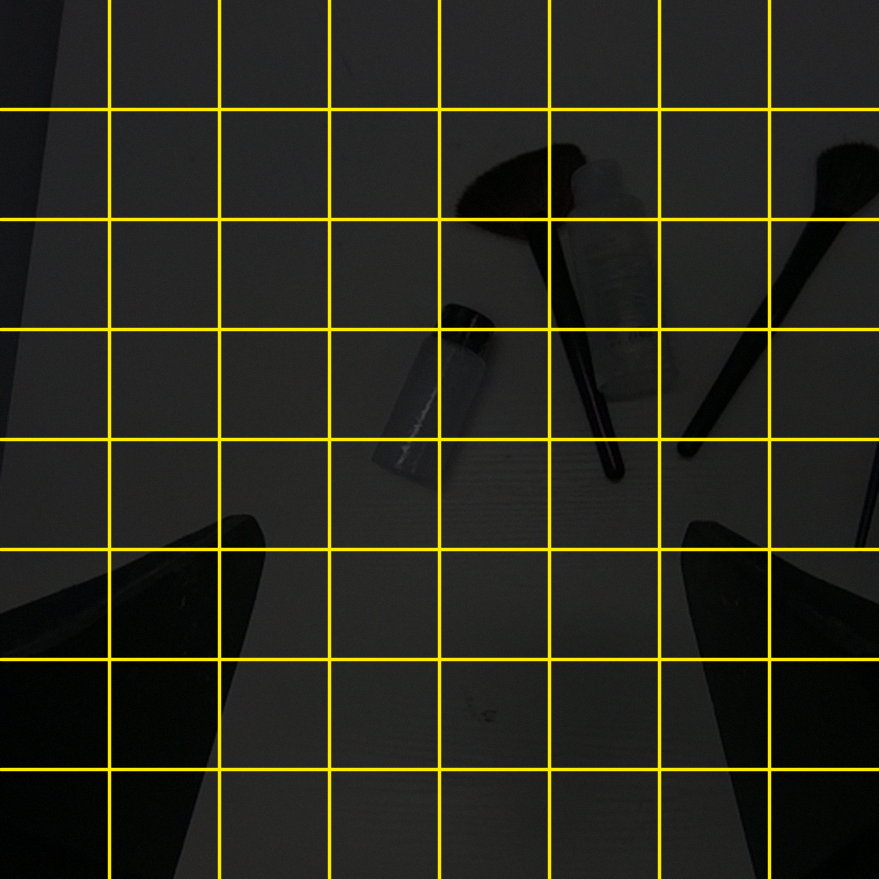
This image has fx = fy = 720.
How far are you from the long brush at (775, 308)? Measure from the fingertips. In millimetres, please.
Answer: Distance is 271mm.
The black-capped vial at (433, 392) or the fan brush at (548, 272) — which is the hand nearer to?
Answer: Should be the black-capped vial.
